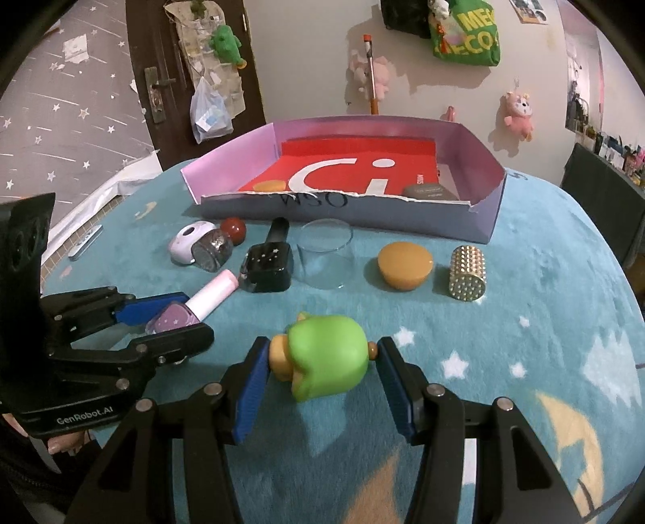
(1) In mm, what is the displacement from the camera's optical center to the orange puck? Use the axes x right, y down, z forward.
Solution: (53, -10, 151)
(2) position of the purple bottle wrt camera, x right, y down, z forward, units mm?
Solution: (-95, 24, 140)
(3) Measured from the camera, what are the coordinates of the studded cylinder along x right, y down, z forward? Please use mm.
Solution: (87, -4, 130)
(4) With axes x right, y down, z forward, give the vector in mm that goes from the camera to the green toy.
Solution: (2, 33, 96)
